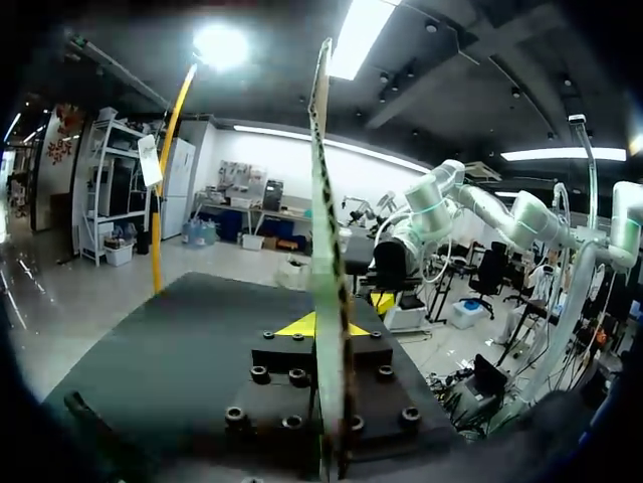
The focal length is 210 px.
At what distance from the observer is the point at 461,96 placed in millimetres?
2268

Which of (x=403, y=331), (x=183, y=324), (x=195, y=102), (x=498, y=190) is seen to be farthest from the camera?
(x=498, y=190)

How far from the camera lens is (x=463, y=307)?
2075 mm

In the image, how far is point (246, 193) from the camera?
4586 mm

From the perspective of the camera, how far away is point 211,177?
4.425m

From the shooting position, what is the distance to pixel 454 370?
4.116 feet

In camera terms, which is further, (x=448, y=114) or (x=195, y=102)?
(x=195, y=102)

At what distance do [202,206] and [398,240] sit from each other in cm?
464.8

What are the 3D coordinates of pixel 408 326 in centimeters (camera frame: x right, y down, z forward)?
(79.6, 84.4, 174.7)

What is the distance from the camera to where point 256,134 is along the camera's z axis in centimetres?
450.4

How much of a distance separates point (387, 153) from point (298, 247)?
2.992m

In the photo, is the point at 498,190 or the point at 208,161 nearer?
the point at 208,161

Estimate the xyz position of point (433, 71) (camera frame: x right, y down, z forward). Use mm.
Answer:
(1322, -1970, 1713)

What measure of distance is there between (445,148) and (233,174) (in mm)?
5427

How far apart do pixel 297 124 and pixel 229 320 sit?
15.426 ft

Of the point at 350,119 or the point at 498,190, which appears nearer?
the point at 350,119

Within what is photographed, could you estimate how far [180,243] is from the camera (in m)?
3.288

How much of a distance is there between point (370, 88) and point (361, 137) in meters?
1.537

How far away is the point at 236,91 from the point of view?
3304 millimetres

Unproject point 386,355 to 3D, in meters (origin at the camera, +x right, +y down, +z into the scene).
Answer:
(0.025, 0.047, 0.071)

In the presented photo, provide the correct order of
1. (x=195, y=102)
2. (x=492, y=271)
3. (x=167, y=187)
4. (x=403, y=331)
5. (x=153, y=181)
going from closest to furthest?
(x=153, y=181)
(x=403, y=331)
(x=492, y=271)
(x=167, y=187)
(x=195, y=102)

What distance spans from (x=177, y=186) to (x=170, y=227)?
2.601ft

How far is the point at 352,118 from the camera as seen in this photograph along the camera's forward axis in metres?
4.376
